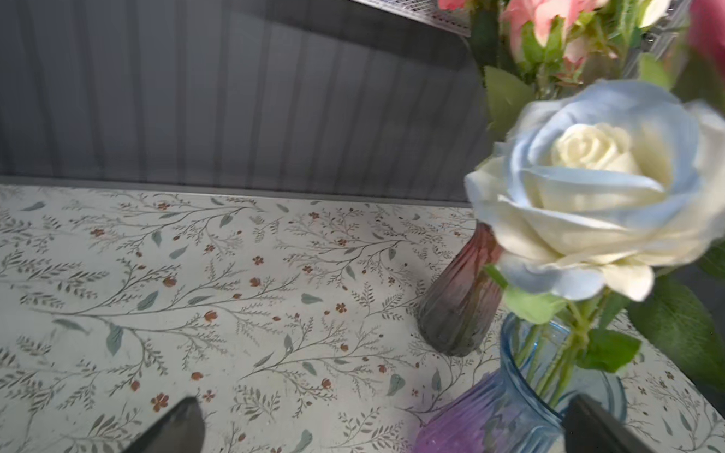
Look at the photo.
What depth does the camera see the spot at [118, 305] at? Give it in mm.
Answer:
461
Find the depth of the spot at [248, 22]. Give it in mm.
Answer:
531
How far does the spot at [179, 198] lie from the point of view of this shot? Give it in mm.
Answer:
615
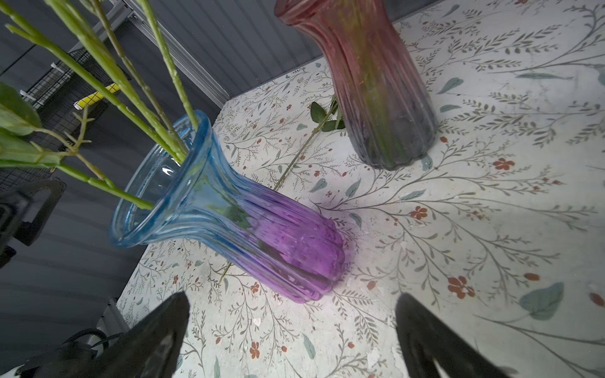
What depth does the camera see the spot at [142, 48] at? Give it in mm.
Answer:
679
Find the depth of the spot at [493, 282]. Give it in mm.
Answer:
182
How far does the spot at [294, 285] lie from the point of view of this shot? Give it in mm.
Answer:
218
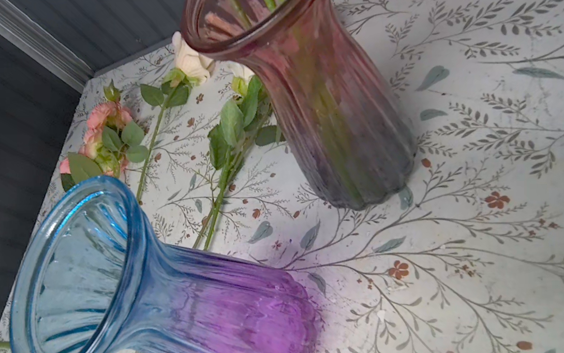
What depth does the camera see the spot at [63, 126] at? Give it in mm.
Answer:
797
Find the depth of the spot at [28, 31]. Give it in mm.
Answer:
733
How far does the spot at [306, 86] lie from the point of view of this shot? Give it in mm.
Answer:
230
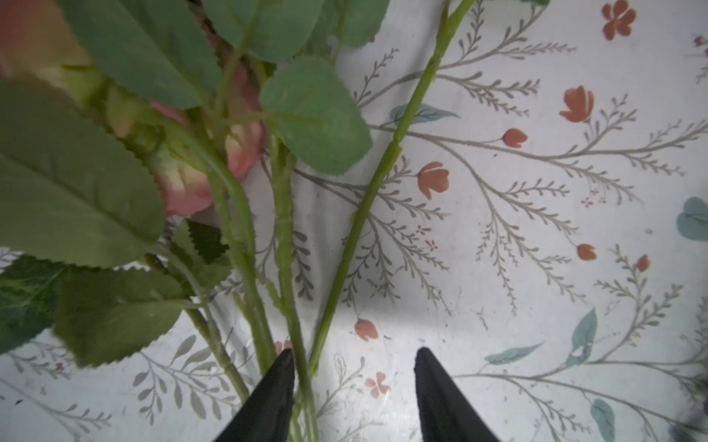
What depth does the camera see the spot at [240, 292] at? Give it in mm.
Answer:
120
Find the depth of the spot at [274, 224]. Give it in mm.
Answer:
118
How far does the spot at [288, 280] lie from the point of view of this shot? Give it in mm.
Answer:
97
